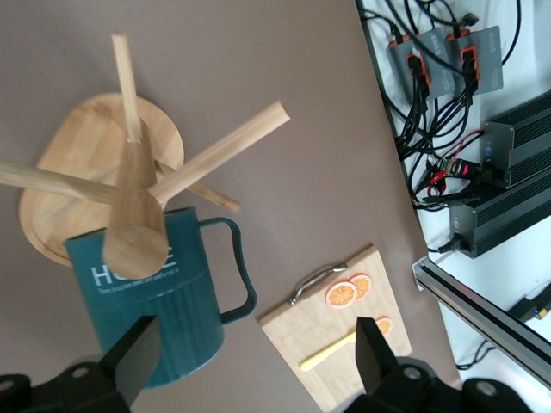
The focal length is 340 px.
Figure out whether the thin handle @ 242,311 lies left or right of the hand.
From what I can see, left.
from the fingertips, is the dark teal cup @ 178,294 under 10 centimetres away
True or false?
True.
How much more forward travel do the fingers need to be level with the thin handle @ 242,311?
Still 0.127 metres.
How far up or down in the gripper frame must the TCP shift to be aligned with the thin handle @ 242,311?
Shift 0.039 metres down.
